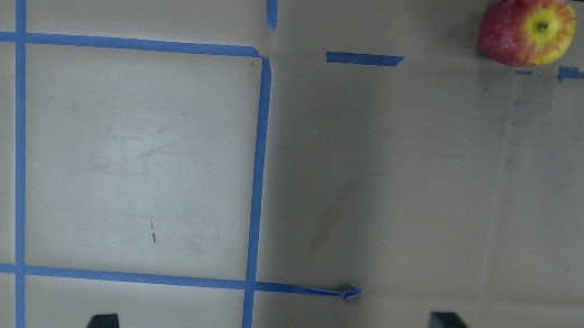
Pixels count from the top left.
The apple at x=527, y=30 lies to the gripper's right.
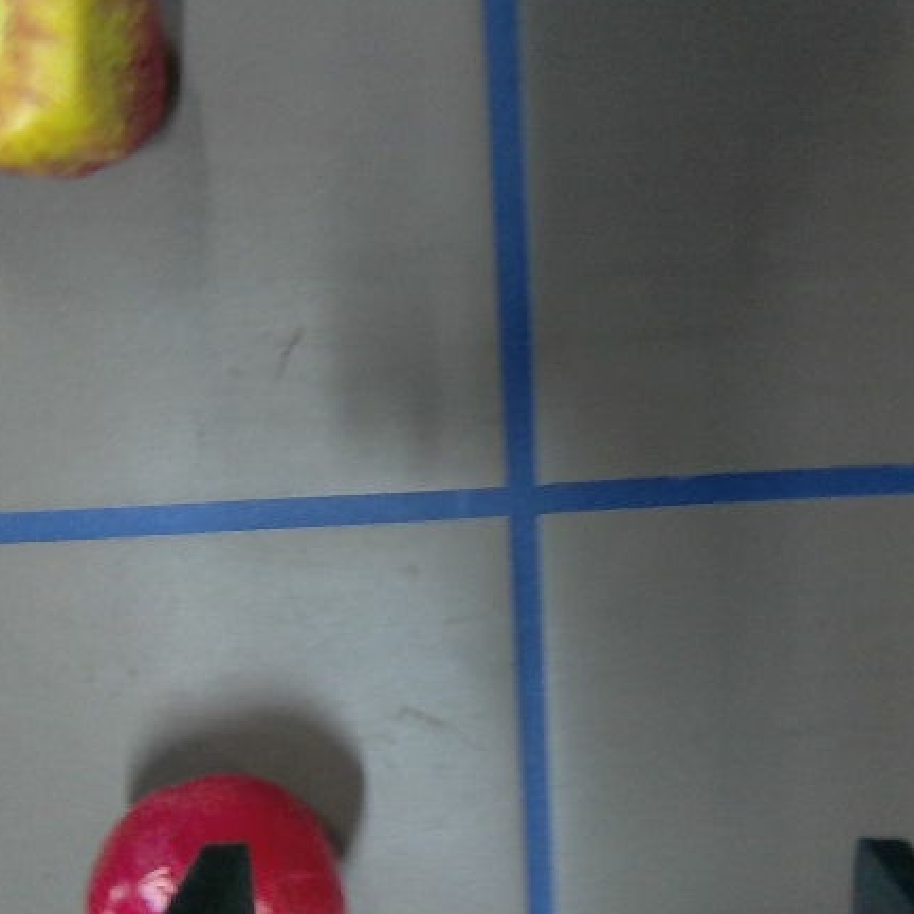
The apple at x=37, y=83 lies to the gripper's left.
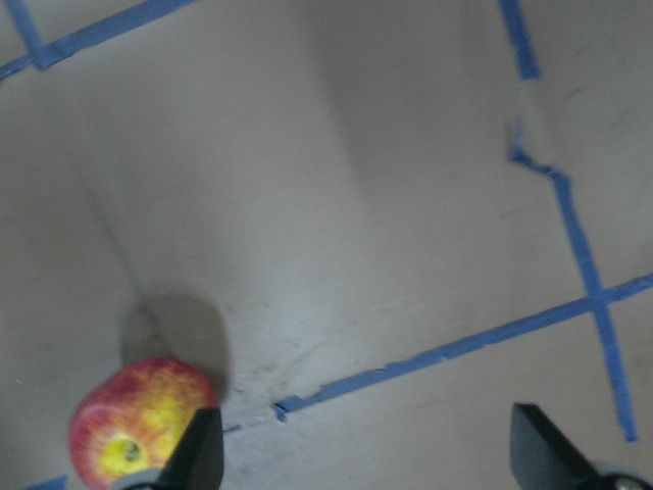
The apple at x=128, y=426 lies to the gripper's left.
